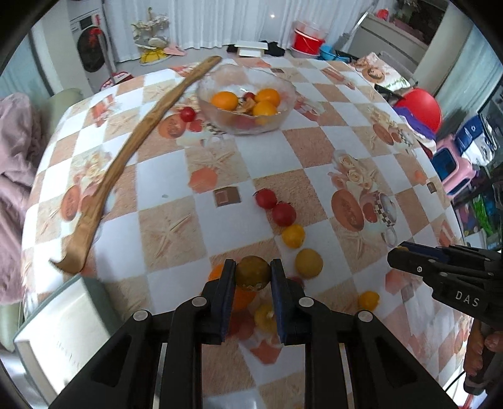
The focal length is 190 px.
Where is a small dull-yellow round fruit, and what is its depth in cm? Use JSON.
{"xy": [308, 260], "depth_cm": 15.6}
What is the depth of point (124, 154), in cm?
19.4
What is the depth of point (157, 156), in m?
0.205
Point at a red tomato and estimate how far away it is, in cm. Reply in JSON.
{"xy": [187, 114], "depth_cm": 21.9}
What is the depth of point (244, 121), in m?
0.192
